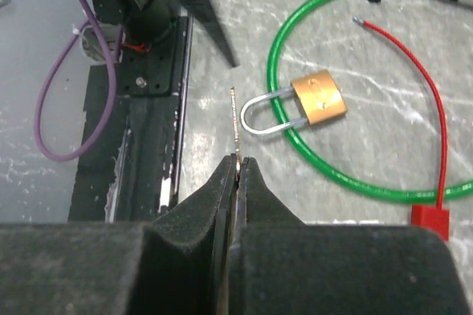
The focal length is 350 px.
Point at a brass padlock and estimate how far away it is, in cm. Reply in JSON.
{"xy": [314, 89], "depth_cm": 38.8}
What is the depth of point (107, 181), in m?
0.402
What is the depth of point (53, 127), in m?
0.439
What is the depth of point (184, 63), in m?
0.449
